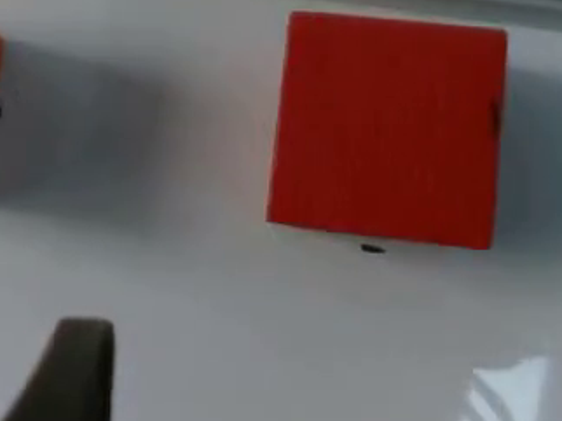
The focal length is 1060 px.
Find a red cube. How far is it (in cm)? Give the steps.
Position in the image: (391, 103)
Edge pixels: (279, 117), (498, 139)
Size in the image = √((498 - 279)² + (139 - 117)²) = 220 px
Physical size ≈ 4.6 cm
Distance from the camera = focal length × physical size / size in the image = 1060 × 4.6 / 220 = 22.2 cm
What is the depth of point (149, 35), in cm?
29.4
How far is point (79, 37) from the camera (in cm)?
29.7
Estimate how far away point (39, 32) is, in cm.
29.9
